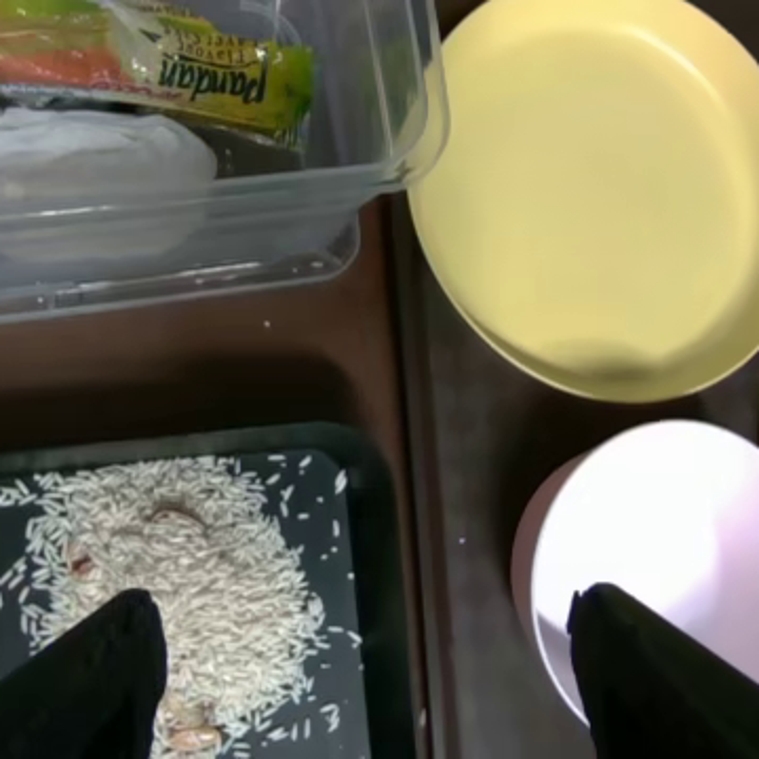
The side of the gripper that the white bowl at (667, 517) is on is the right.
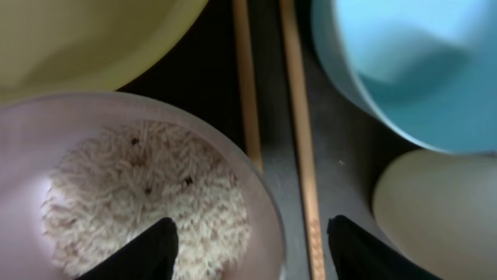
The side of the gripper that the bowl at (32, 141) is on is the left.
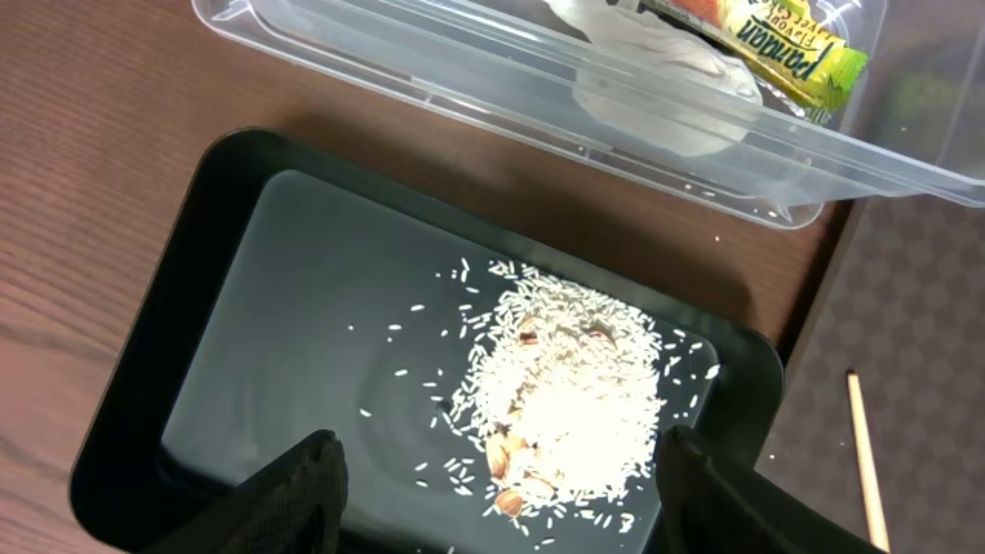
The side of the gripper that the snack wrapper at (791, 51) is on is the right.
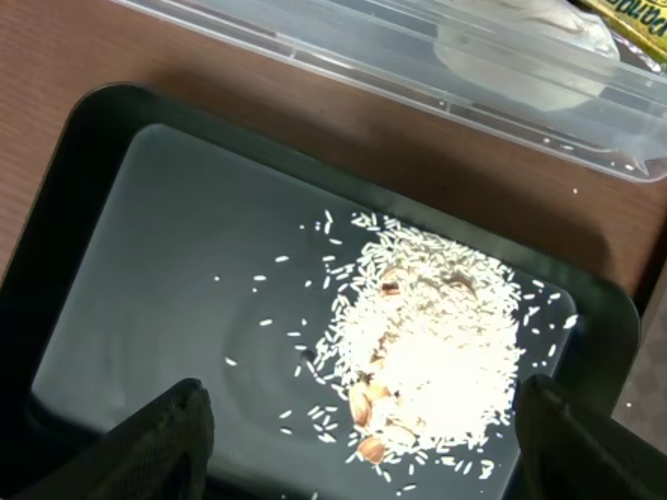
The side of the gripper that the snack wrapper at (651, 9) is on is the right.
